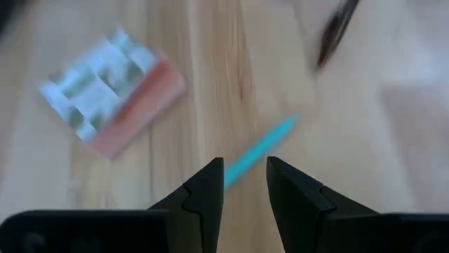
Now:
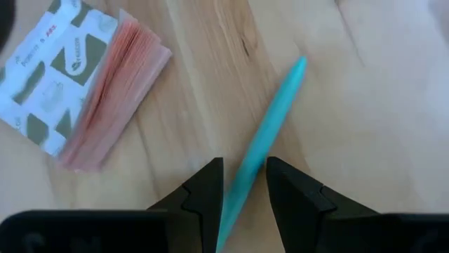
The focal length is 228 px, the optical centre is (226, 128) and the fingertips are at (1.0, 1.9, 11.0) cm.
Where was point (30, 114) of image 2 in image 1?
[73, 107]
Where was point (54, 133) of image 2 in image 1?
[88, 124]
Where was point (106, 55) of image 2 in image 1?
[141, 79]
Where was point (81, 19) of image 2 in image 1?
[129, 51]
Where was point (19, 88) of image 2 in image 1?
[70, 87]
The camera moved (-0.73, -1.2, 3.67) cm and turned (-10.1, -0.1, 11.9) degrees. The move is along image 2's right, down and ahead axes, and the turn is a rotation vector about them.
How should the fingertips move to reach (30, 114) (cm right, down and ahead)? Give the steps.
In image 1: (73, 107)
Lens distortion: small
Without the rotation = (73, 107) rotated by (10.1, 0.1, -11.9) degrees = (65, 99)
Disparity in x = 65 − 30 = 35 px
Pixels from centre = 65 − 226 = -161 px
Depth = (focal length × move right − pixels from centre × move ahead) / disparity = (228 × (-0.73) − (-161) × 3.67) / 35 = (-166.44 − (-590.87)) / 35 = 424.43 / 35 = 12.1 cm
Right of the camera = (x − centre x) × depth / focal length = (30 − 226) × 12.1 / 228 = -10.4 cm
Down from the camera = (y − centre y) × depth / focal length = (114 − 128) × 12.1 / 228 = -0.7 cm
Offset = (right, down, depth) − fingertips = (-10.4, -0.7, 12.1) − (1.0, 1.9, 11.0) = (-11.4, -2.6, 1.1) cm
Between the fingers? no
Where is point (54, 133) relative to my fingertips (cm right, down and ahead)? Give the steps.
In image 1: (88, 124)
Lens distortion: small
Without the rotation = (88, 124) rotated by (10.1, 0.1, -11.9) degrees = (85, 113)
Disparity in x = 85 − 54 = 31 px
Pixels from centre = 85 − 226 = -141 px
Depth = (focal length × move right − pixels from centre × move ahead) / disparity = (228 × (-0.73) − (-141) × 3.67) / 31 = (-166.44 − (-517.47)) / 31 = 351.03 / 31 = 11.3 cm
Right of the camera = (x − centre x) × depth / focal length = (54 − 226) × 11.3 / 228 = -8.5 cm
Down from the camera = (y − centre y) × depth / focal length = (133 − 128) × 11.3 / 228 = 0.2 cm
Offset = (right, down, depth) − fingertips = (-8.5, 0.2, 11.3) − (1.0, 1.9, 11.0) = (-9.5, -1.7, 0.3) cm
Between the fingers? no
